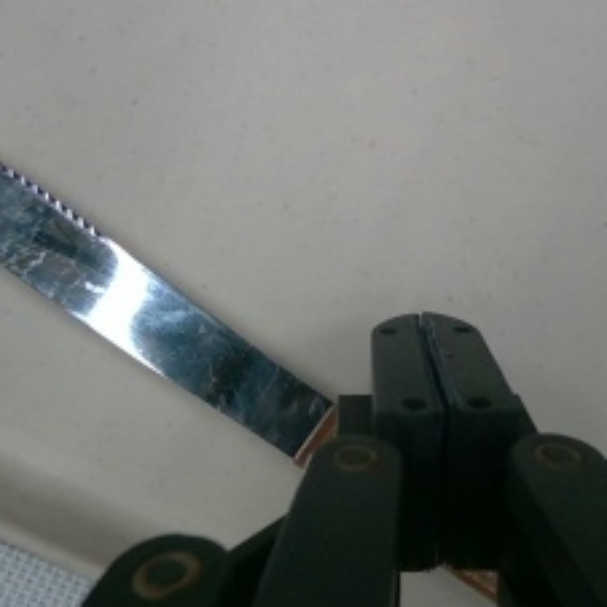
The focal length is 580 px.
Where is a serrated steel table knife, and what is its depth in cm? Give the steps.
Pixel: (79, 269)
Opposite edges: (38, 291), (86, 224)
Apparent size = sqrt((86 - 38)^2 + (291 - 224)^2) = 82 px
Actual size: about 1.5 cm
Depth = focal length * actual size / apparent size = 580 * 1.5 / 82 = 10.6 cm
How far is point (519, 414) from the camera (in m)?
0.074
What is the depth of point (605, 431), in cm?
12.3
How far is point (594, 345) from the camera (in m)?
0.123
